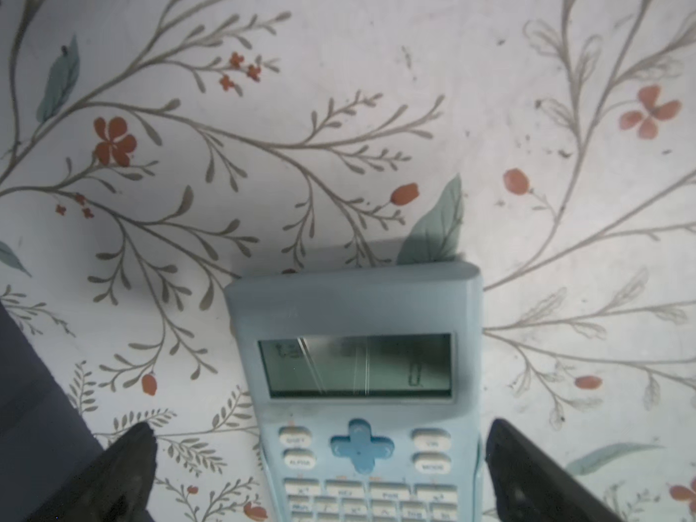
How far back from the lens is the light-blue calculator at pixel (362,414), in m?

About 0.115 metres.

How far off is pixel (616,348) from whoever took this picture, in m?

About 0.117 metres.

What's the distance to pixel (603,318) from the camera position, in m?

About 0.113 metres.

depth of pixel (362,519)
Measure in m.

About 0.134 metres.

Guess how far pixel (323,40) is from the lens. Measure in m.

About 0.088 metres.

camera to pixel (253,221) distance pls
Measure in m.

About 0.109 metres.

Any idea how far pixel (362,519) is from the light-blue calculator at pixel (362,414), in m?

About 0.050 metres.

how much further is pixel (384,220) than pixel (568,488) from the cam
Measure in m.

About 0.032 metres.

